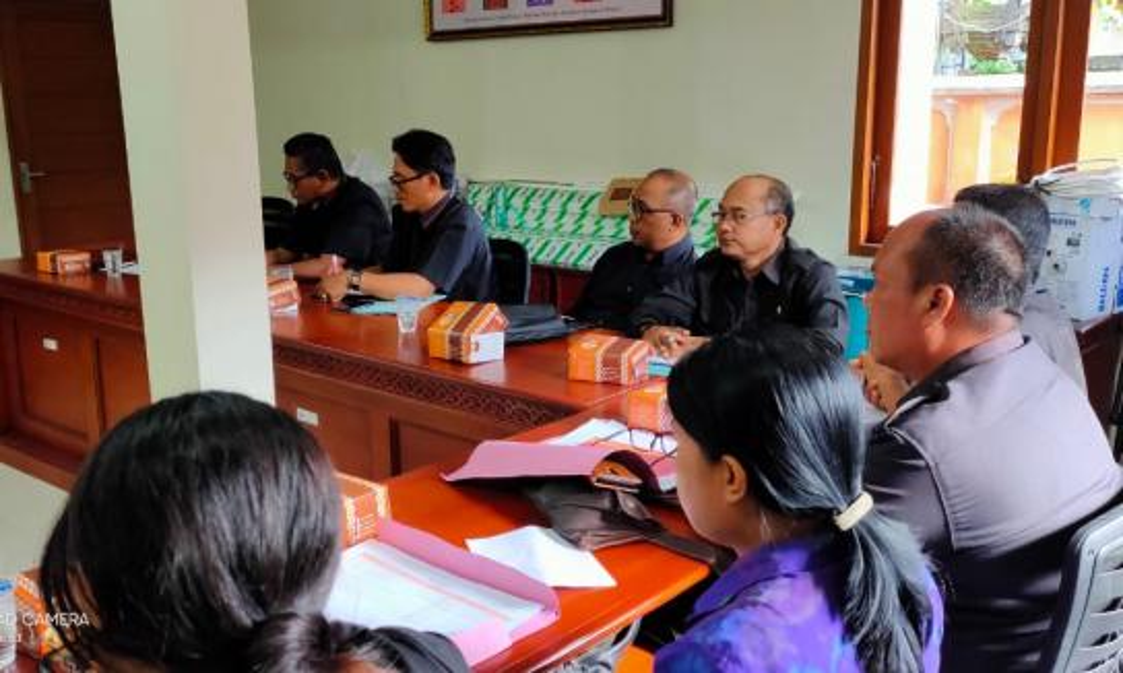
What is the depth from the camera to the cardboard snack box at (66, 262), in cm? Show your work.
Edge pixels: (35, 262), (91, 262)
Actual span across the line of sight ≈ 20.0 cm
Span in pixels = 91 - 35 = 56 px
Focal length ≈ 1030 px
Depth = focal length * actual span / span in pixels = 1030 * 20.0 / 56 = 367.9 cm
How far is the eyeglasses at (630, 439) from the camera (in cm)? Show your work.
Edge pixels: (599, 438), (675, 450)
Actual span across the line of sight ≈ 14.3 cm
Span in pixels = sqrt((675 - 599)^2 + (450 - 438)^2) = 77 px
Depth = focal length * actual span / span in pixels = 1030 * 14.3 / 77 = 191.3 cm
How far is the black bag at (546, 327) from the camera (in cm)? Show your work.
Edge pixels: (505, 332), (581, 324)
Actual span across the line of sight ≈ 20.1 cm
Span in pixels = sqrt((581 - 505)^2 + (332 - 324)^2) = 76 px
Depth = focal length * actual span / span in pixels = 1030 * 20.1 / 76 = 272.4 cm
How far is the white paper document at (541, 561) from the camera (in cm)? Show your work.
Edge pixels: (465, 542), (616, 585)
Actual span across the line of sight ≈ 21.6 cm
Span in pixels = sqrt((616 - 465)^2 + (585 - 542)^2) = 157 px
Depth = focal length * actual span / span in pixels = 1030 * 21.6 / 157 = 141.7 cm
